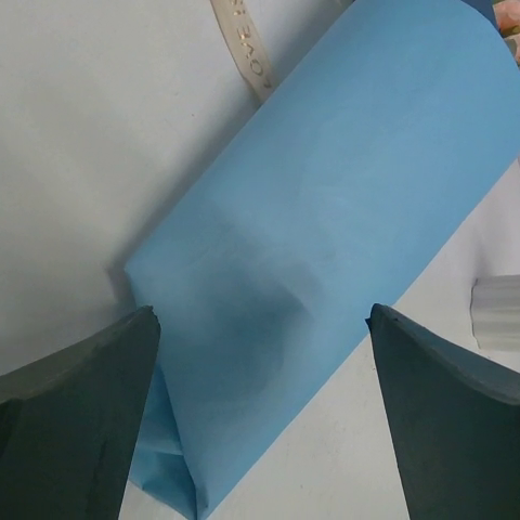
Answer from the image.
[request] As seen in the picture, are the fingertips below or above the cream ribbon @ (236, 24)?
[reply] below
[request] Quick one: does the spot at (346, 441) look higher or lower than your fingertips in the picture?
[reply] lower
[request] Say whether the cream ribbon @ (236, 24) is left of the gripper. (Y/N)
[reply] Y
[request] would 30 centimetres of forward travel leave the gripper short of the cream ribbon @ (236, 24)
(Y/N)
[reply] N
